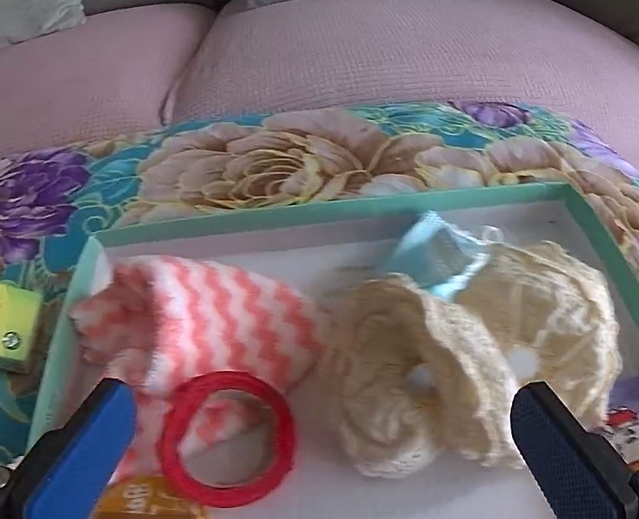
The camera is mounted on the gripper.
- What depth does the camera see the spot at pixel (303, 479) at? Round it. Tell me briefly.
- Maybe 17 cm.
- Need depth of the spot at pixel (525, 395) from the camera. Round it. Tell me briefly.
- 10 cm or so.
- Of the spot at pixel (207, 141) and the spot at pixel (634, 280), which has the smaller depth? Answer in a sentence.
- The spot at pixel (634, 280) is the nearer one.
